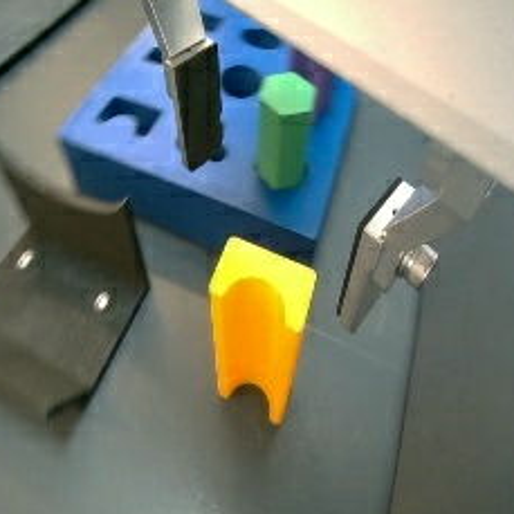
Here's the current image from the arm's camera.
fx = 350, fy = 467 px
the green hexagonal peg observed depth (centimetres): 24
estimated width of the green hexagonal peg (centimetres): 3
